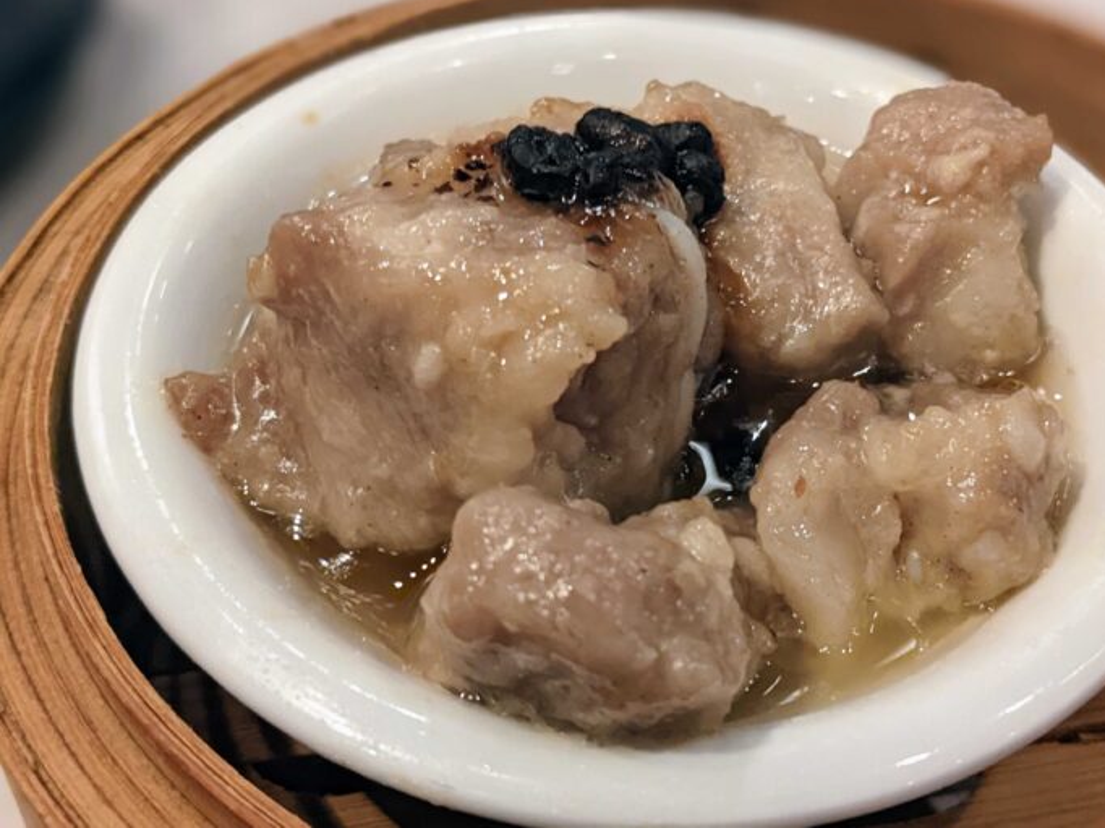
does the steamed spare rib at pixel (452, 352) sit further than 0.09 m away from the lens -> yes
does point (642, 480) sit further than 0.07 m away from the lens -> yes
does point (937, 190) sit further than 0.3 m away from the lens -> no
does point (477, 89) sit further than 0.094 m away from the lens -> yes
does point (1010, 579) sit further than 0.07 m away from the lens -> yes
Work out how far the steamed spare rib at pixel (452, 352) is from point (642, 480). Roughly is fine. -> 0.03 m
